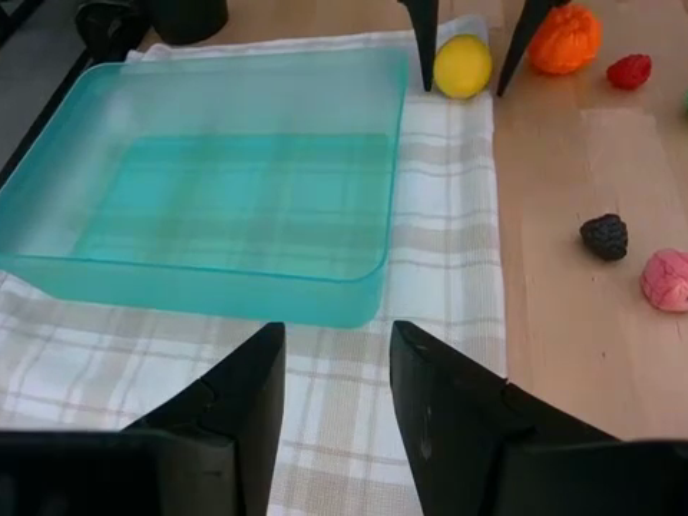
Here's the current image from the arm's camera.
### If this photo were printed on thin paper and viewed from the printed side, on which side would the teal tupperware be: right or left?
A) left B) right
A) left

### If you stood where the camera is, facing the same way, which way, left or right, would you turn your head to look straight at the lemon?
A) left B) right
B) right

### To get the teal tupperware out of the picture by the longest sideways route, do I slide it left or right?
A) right B) left
A) right

### If you scatter-plot the objects' pixel coordinates on matplotlib's default y-up axes without inverting them, which of the lemon or the teal tupperware is plotted higher?
A) the teal tupperware B) the lemon
A) the teal tupperware

### Which thirds line would the lemon have to cross the centre of the frame to reach: left or right?
A) right B) left
B) left

